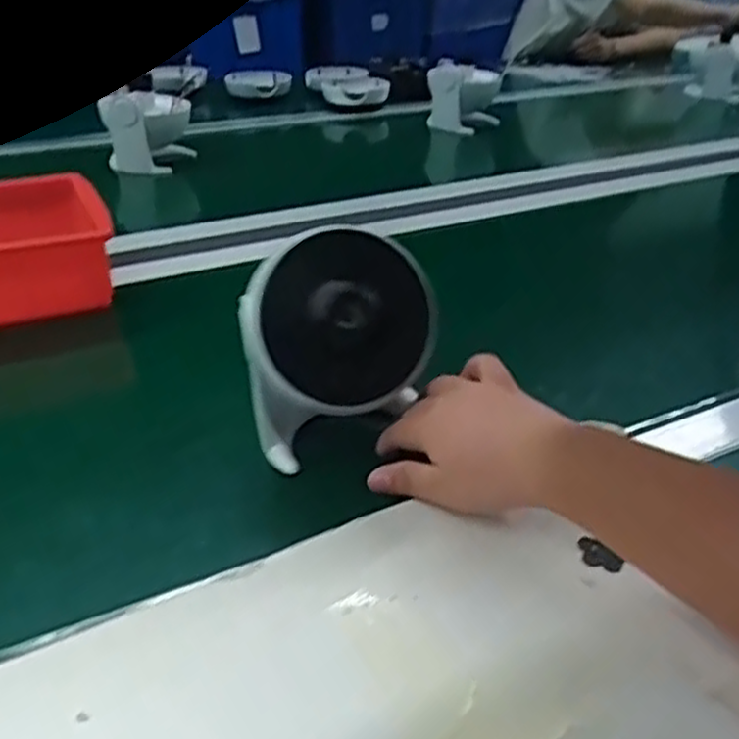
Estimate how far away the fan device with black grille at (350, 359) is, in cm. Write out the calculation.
Edges: (297, 235), (297, 474)
True size: about 14.6 cm
Size in the image = 474 - 235 = 239 px
Focal length: about 780 px
Distance = focal length * true size / size in the image = 780 * 14.6 / 239 = 47.6 cm
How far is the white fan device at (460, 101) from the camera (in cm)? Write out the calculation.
Edges: (464, 64), (464, 135)
True size: about 11.6 cm
Size in the image = 135 - 64 = 71 px
Distance = focal length * true size / size in the image = 780 * 11.6 / 71 = 127.4 cm
